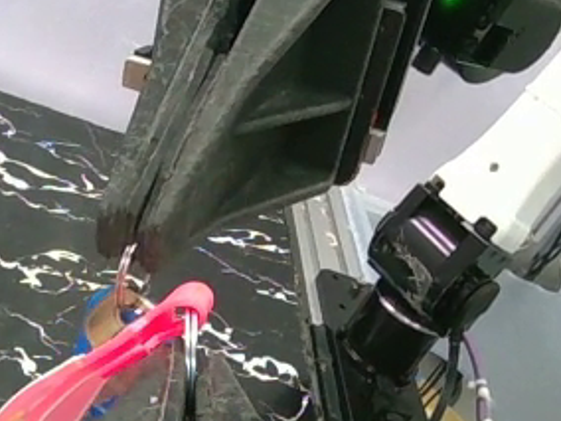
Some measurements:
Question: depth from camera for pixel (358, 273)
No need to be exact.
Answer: 71 centimeters

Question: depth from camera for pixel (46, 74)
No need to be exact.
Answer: 75 centimeters

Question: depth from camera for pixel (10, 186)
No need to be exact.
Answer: 59 centimeters

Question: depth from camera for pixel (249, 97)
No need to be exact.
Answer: 17 centimeters

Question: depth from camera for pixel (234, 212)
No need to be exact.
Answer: 19 centimeters

